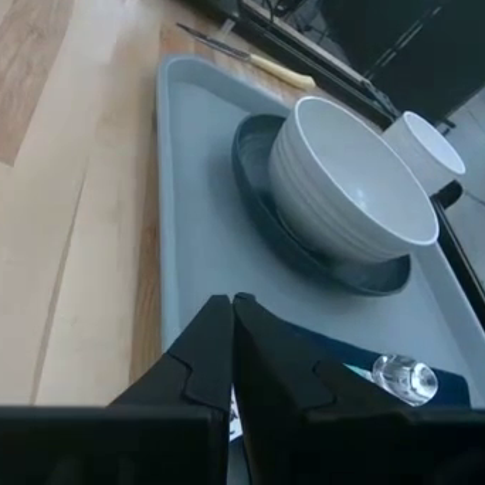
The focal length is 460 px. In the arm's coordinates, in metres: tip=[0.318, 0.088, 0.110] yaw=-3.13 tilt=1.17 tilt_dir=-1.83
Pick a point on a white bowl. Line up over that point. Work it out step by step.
White bowl: pixel (356, 209)
Going straight down, the gripper lands at: (45, 449)
Gap right in the picture: about 0.156 m
Gap up in the picture: about 0.159 m
Picture right, in the arm's axes = (cos(yaw), sin(yaw)) = (cos(-3.13), sin(-3.13)) = (-1.000, -0.012)
Picture up, in the arm's axes = (-sin(yaw), cos(yaw)) = (0.012, -1.000)
Move = gap right * picture right + gap up * picture up = 0.156 * (-1.000, -0.012) + 0.159 * (0.012, -1.000) = (-0.154, -0.161) m
New position = tip + move = (0.318, 0.088) + (-0.154, -0.161) = (0.164, -0.073) m
Length of the move = sqrt((-0.154)^2 + (-0.161)^2) = 0.223 m
Lined up already (within 0.02 m)? 0.223 >= 0.02, so no
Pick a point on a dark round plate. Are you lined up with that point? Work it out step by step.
Dark round plate: pixel (375, 280)
Going straight down, the gripper lands at: (45, 449)
Gap right in the picture: about 0.240 m
Gap up in the picture: about 0.166 m
Picture right, in the arm's axes = (cos(yaw), sin(yaw)) = (cos(-3.13), sin(-3.13)) = (-1.000, -0.012)
Picture up, in the arm's axes = (-sin(yaw), cos(yaw)) = (0.012, -1.000)
Move = gap right * picture right + gap up * picture up = 0.240 * (-1.000, -0.012) + 0.166 * (0.012, -1.000) = (-0.238, -0.169) m
New position = tip + move = (0.318, 0.088) + (-0.238, -0.169) = (0.080, -0.081) m
Length of the move = sqrt((-0.238)^2 + (-0.169)^2) = 0.292 m
Lined up (within 0.02 m)? 0.292 >= 0.02, so no
